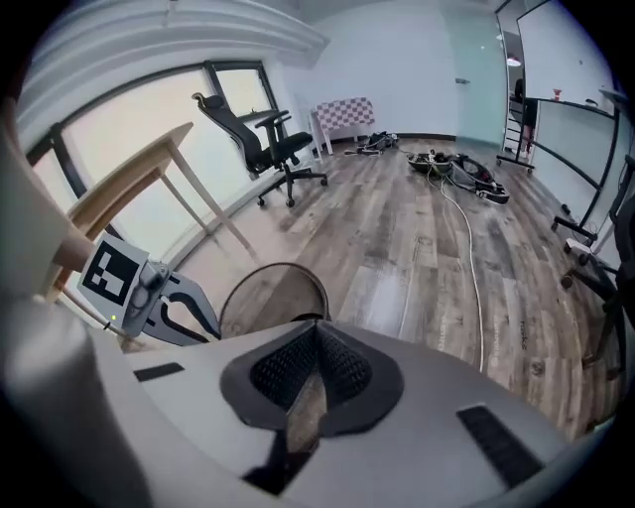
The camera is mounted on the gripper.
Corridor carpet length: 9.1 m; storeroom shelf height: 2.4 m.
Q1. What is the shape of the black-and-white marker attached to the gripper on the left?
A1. The marker is square.

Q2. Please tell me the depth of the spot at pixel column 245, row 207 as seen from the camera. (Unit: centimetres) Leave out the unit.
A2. 141

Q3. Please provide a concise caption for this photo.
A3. Robot gripper in a wood-floored office

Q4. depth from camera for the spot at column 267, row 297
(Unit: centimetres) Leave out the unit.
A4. 61

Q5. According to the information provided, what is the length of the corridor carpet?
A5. 9.1 m

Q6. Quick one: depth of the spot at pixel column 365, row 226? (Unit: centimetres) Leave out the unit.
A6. 75

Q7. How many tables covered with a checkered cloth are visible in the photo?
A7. One table

